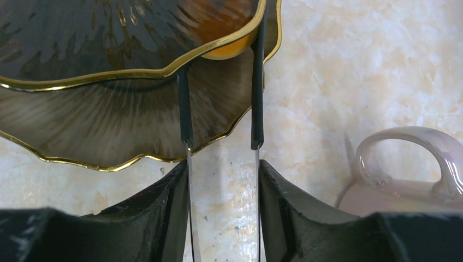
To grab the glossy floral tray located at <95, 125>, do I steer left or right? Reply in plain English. To center on the glossy floral tray located at <95, 125>, the arm must translate left.
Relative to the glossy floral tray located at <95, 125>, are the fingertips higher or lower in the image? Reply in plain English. The fingertips are lower in the image.
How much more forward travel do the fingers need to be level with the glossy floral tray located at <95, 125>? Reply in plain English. The approach depth from the fingertips to the glossy floral tray located at <95, 125> is about 3.7 centimetres.
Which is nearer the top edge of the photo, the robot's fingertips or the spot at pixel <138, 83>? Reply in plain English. The spot at pixel <138, 83> is closer to the top edge than the robot's fingertips.
